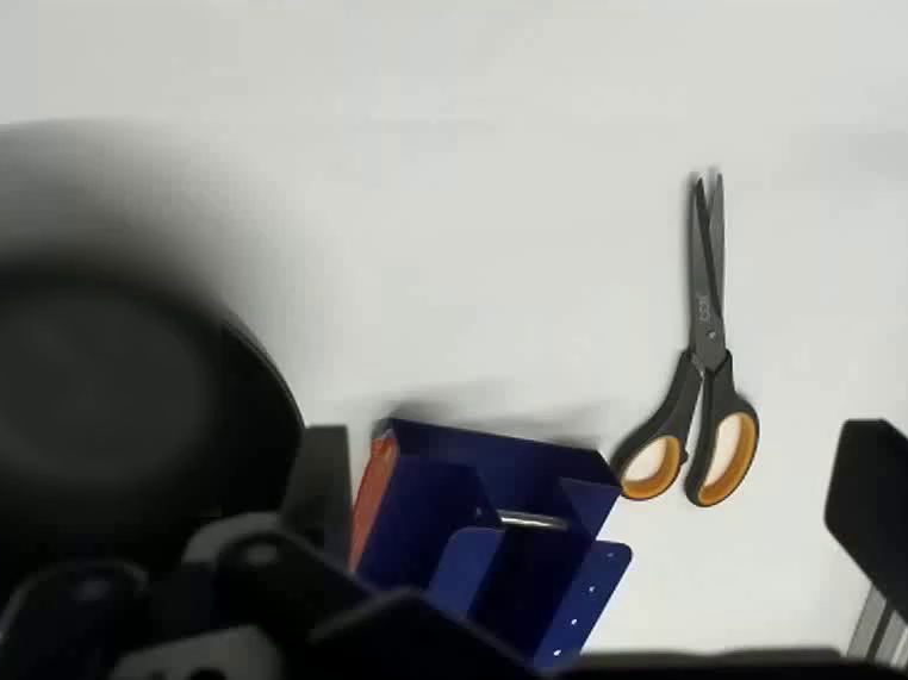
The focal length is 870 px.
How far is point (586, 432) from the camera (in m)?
0.47
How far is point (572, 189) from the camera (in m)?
0.40
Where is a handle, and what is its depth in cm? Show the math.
Location: (655, 438)
Edge pixels: (624, 496), (701, 382)
Size in pixels = sqrt((701 - 624)^2 + (496 - 382)^2) = 138 px
Actual size: about 7.8 cm
Depth = focal length * actual size / size in pixels = 870 * 7.8 / 138 = 49.2 cm
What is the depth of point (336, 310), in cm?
40.8
